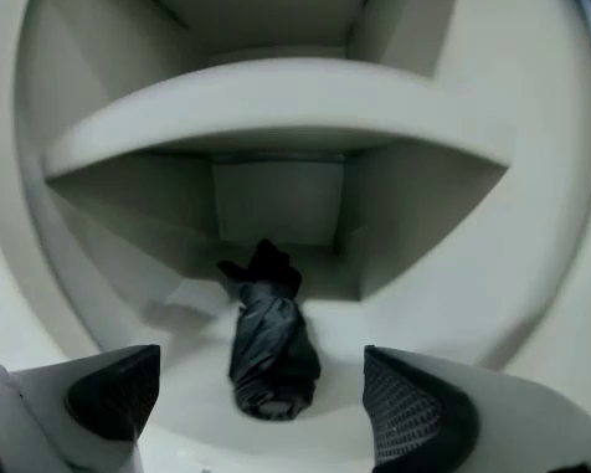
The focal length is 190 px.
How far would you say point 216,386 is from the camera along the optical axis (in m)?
0.13

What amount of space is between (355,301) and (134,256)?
0.30 m

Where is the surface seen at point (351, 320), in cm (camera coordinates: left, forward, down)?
(-7.8, 23.4, 10.9)

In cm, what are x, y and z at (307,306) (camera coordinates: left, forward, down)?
(-1.8, 25.1, 9.6)

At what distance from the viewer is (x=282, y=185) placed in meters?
0.40

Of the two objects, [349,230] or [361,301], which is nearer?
[361,301]

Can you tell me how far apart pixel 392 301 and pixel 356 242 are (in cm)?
13.0

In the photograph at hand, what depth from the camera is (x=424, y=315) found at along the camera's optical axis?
0.425 feet

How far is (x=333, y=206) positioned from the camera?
1.345ft

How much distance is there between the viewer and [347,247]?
0.34 metres

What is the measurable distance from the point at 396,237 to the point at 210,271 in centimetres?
28.7

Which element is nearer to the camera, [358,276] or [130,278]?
[130,278]

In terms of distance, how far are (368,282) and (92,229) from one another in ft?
1.04

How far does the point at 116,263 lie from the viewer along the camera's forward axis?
0.14 meters

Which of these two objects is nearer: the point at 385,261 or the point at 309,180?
the point at 385,261

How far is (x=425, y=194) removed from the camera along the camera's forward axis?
139 mm

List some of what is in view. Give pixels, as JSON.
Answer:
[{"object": "open locker", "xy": [283, 99]}, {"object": "folded black umbrella", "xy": [271, 340]}]

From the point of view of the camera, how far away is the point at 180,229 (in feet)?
0.87
